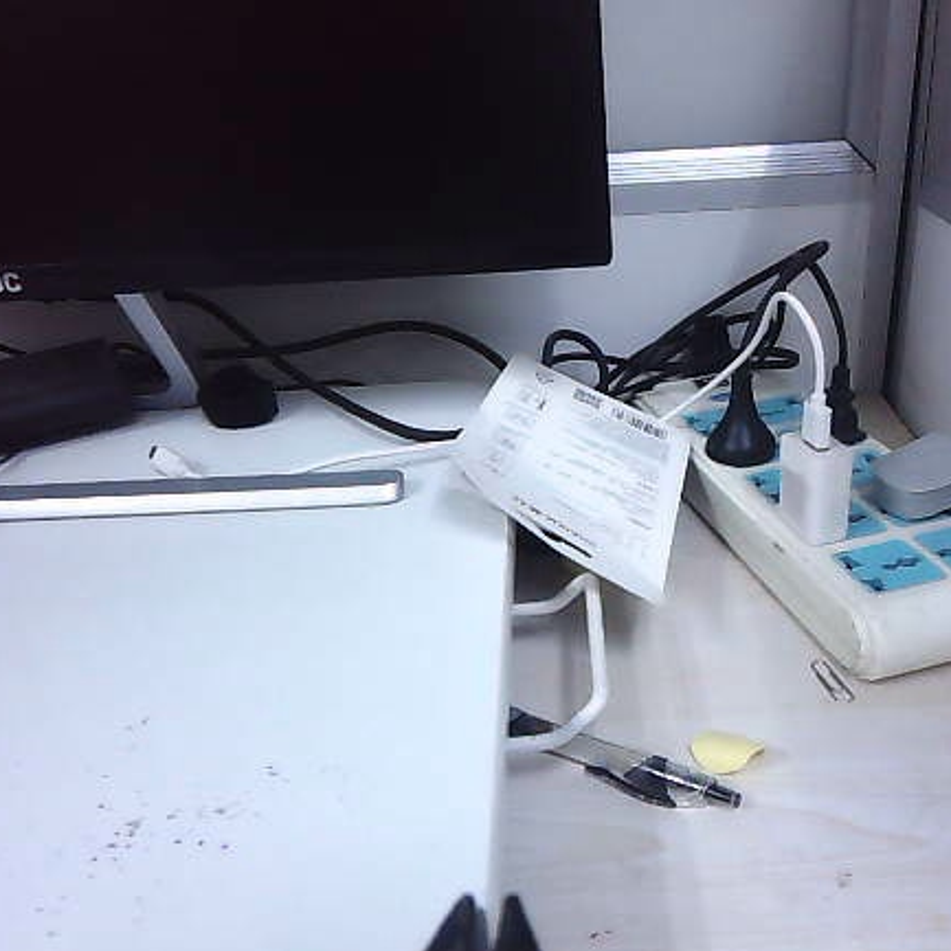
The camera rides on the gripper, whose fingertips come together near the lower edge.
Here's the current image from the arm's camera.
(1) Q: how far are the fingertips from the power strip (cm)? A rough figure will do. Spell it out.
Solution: thirty-two centimetres
